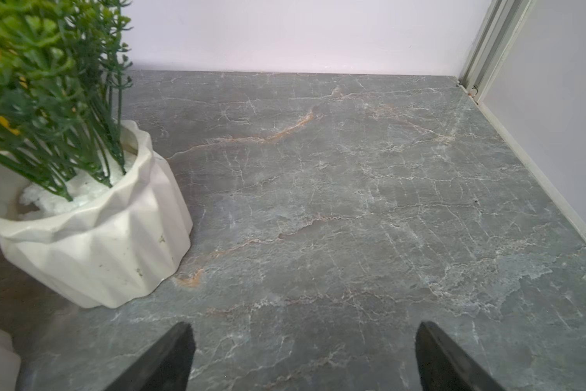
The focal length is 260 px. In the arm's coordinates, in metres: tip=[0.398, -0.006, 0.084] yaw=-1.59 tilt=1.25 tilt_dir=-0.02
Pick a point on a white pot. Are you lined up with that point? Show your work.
White pot: pixel (102, 252)
Going straight down, the gripper lands at: (303, 384)
Offset right in the picture ≈ -0.103 m
Offset up in the picture ≈ 0.042 m
Picture right, in the arm's axes = (cos(yaw), sin(yaw)) = (cos(-1.59), sin(-1.59)) = (-0.019, -1.000)
Picture up, in the arm's axes = (-sin(yaw), cos(yaw)) = (1.000, -0.019)
Move = offset right · picture right + offset up · picture up = -0.103 · (-0.019, -1.000) + 0.042 · (1.000, -0.019) = (0.044, 0.102) m
New position = tip + move = (0.398, -0.006) + (0.044, 0.102) = (0.442, 0.096) m
Distance to move = √(0.044² + 0.102²) = 0.111 m
Lined up (within 0.02 m)? 0.111 ≥ 0.02, so no
